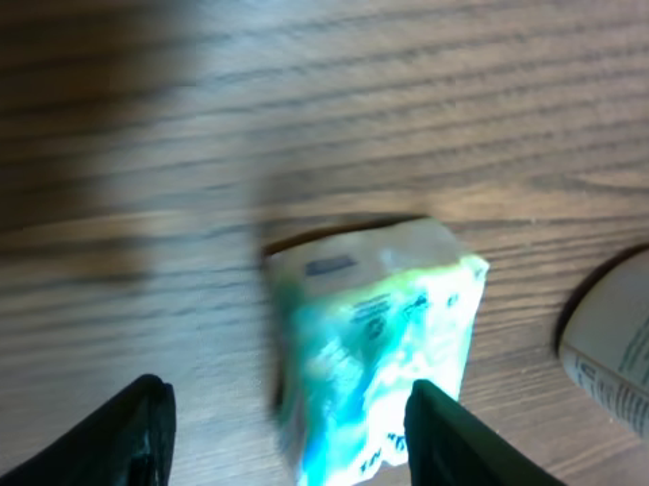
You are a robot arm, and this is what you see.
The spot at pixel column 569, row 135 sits 13.6 centimeters from the camera.
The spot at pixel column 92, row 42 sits 7.9 centimeters from the camera.
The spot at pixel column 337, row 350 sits 10.6 centimeters from the camera.
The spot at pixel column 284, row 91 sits 9.8 centimeters from the camera.
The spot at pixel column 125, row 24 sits 8.0 centimeters from the camera.
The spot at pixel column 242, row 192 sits 10.6 centimeters from the camera.
